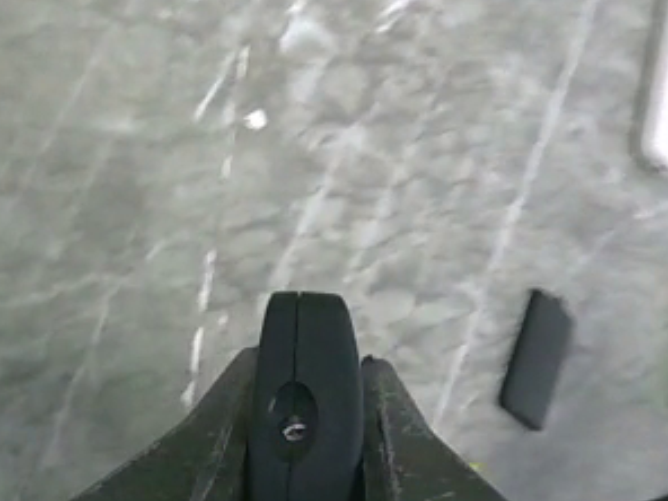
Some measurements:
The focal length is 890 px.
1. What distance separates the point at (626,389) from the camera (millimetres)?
Somewhere near 472mm.
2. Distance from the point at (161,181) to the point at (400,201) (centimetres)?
Straight line: 10.6cm.
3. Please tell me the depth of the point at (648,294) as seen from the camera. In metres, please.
Estimated at 0.489m.
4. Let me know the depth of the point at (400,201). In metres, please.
Depth: 0.323m.
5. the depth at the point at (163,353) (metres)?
Somewhere near 0.249m.
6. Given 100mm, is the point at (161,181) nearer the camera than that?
no
